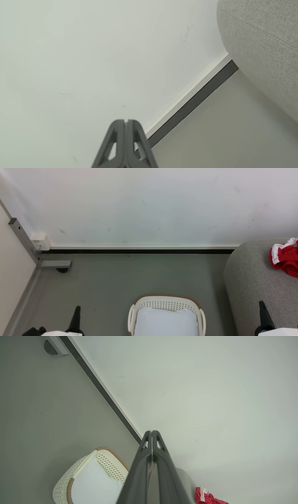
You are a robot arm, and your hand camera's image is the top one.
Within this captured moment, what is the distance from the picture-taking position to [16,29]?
0.63 m

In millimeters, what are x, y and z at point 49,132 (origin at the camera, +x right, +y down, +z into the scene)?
(-329, 157, 794)

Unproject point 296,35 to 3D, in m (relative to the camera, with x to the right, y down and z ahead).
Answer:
(0.150, -0.049, 0.272)

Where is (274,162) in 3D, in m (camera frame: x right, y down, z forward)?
(0.270, 0.169, 0.548)

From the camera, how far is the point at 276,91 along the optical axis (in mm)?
344

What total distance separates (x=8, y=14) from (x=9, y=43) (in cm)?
7.4

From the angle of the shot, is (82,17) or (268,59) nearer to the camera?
(268,59)

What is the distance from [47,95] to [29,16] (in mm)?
229

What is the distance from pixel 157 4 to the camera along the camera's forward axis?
67.3 cm

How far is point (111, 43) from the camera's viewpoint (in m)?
0.70

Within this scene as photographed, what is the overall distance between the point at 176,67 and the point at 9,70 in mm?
478

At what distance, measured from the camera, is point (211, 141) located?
71.6cm

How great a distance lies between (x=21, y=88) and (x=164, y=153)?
0.49 metres

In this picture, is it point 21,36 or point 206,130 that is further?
point 206,130

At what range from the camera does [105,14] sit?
2.161 ft

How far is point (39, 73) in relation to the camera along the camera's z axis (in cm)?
69.8

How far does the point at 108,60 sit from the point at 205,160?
1.275ft

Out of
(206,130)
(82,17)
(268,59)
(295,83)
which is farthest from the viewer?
(206,130)

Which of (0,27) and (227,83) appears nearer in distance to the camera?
(0,27)

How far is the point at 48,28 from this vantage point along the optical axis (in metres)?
0.65

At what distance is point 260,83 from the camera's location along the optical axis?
38.9 centimetres

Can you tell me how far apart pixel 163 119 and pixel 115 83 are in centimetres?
21.0

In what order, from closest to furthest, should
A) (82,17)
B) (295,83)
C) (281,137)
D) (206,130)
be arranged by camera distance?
(295,83), (281,137), (82,17), (206,130)
